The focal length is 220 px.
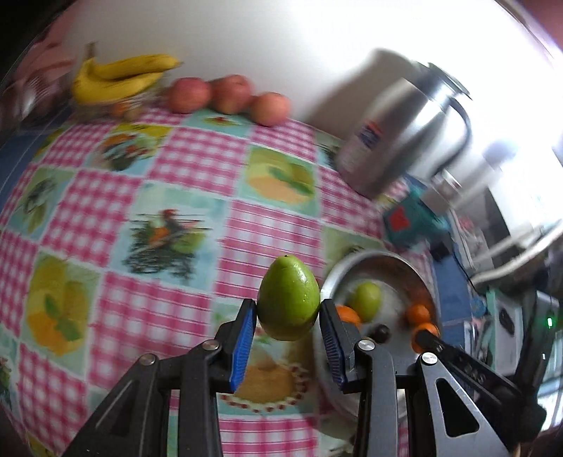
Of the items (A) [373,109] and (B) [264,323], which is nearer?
(B) [264,323]

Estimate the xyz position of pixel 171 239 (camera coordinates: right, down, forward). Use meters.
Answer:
(-0.124, -0.009, 0.213)

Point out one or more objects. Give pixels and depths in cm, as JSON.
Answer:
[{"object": "green fruit", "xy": [289, 299], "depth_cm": 10.2}]

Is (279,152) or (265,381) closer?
(265,381)

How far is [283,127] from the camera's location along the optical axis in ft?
1.230

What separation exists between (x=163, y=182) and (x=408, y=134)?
1.159 feet

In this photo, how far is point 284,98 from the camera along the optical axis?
323 mm

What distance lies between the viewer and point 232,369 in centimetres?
6.5

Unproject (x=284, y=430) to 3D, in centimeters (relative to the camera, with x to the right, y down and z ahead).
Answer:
(-0.1, 19.0, 16.6)

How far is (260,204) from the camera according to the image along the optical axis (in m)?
0.273

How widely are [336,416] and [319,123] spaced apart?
1.690 feet

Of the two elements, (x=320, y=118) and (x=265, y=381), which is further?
(x=320, y=118)

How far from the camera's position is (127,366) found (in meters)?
0.141

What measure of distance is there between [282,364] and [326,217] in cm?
20.5

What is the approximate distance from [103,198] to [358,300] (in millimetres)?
336

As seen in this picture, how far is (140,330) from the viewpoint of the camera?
16.2 cm

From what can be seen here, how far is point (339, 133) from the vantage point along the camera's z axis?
16.81 inches

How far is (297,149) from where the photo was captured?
354mm
